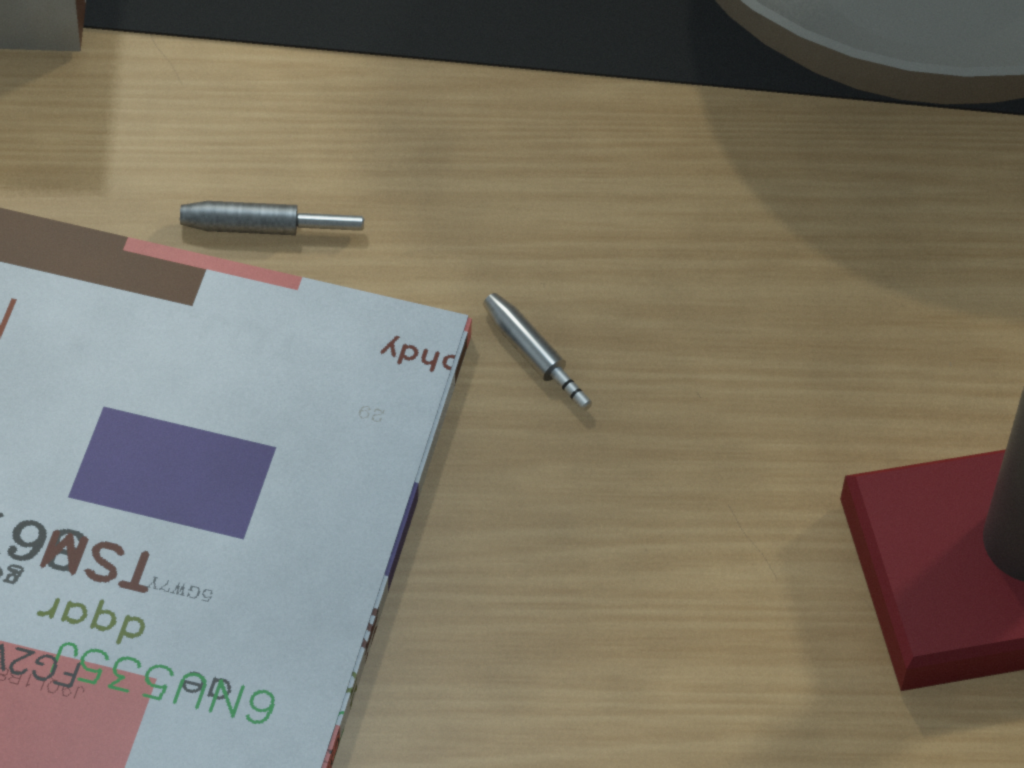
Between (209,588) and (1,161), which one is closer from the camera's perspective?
(209,588)

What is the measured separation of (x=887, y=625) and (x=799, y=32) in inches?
6.25

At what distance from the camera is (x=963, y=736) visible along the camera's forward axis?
0.835m

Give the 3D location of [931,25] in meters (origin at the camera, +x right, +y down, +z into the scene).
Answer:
(0.117, -0.100, 0.955)

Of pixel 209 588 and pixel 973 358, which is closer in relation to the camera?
pixel 209 588

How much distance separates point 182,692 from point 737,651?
0.449 ft

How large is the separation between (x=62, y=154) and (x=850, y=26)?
220 millimetres

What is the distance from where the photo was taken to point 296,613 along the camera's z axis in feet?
2.745

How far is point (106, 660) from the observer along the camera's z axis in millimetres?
827

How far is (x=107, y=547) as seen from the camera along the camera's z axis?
845 millimetres

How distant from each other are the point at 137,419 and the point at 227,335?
34mm

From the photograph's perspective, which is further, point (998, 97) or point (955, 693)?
point (998, 97)

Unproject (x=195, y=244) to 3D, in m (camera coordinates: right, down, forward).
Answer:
(-0.084, -0.037, 0.910)

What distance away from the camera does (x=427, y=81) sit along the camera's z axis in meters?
0.944

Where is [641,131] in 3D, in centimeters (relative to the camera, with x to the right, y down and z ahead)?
(3.5, -6.9, 93.7)

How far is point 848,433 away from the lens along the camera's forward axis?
883 millimetres

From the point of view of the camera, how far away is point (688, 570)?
858 mm

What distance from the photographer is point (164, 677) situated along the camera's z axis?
0.825 m

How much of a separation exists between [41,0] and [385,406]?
6.07 inches

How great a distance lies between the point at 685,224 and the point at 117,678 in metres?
0.205

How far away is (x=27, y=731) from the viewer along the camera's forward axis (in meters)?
0.816
